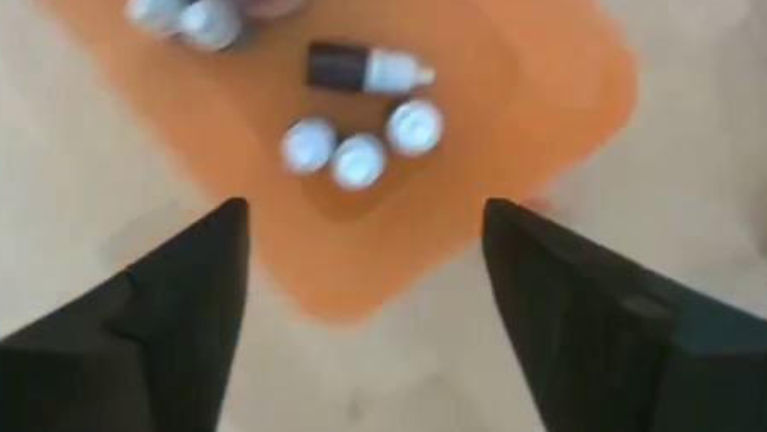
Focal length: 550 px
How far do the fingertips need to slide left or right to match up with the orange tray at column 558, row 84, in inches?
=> right 3.3
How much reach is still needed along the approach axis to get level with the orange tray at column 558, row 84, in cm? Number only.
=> 12.1
